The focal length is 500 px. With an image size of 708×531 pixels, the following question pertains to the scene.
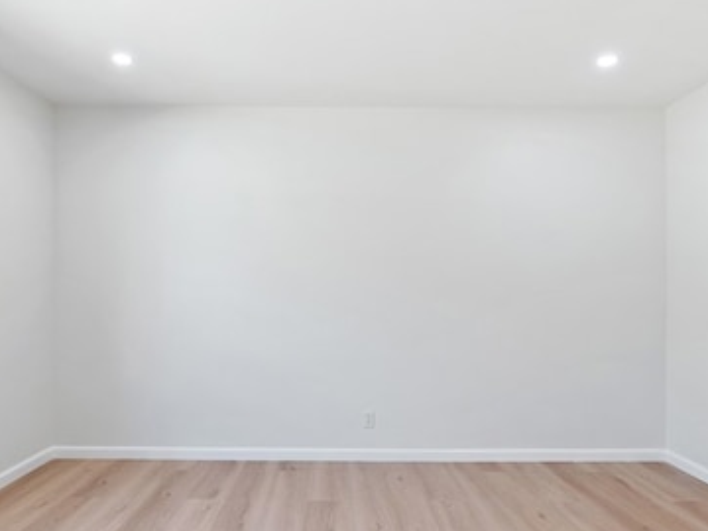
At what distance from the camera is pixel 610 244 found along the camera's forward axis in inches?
152

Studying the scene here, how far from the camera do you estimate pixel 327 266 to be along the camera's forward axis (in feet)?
12.5

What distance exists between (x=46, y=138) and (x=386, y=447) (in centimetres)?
344

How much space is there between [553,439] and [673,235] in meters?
1.78

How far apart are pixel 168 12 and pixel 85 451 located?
3.08 m

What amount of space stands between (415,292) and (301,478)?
1.58 metres

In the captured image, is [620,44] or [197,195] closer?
[620,44]

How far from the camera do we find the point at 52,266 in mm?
3715

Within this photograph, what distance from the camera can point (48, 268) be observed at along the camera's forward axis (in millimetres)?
3667

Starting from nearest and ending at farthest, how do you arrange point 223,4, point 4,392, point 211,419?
point 223,4
point 4,392
point 211,419

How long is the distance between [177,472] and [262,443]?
63 cm

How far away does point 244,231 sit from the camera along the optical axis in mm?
3795

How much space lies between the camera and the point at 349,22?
2.65 m

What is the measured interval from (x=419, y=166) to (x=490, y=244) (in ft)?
2.66

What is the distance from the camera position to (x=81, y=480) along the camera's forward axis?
125 inches

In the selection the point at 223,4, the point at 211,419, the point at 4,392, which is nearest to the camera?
the point at 223,4

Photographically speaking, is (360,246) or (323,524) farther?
(360,246)

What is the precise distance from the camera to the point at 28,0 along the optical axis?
246 cm

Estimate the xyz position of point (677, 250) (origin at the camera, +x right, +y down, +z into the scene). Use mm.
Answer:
(2381, -95, 3736)

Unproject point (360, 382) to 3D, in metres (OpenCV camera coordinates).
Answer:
(0.05, 0.90, 3.74)

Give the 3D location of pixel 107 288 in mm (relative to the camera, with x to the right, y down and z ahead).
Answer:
(-1884, 182, 3740)

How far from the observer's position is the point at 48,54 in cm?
301
